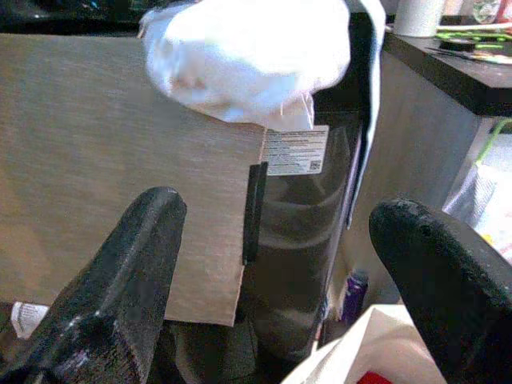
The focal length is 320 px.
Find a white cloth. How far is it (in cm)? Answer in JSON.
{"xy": [248, 55], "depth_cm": 21.4}
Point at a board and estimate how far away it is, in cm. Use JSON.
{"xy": [112, 159], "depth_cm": 30.0}
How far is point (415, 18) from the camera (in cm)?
78.9
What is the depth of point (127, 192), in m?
0.318
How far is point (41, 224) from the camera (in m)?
0.346
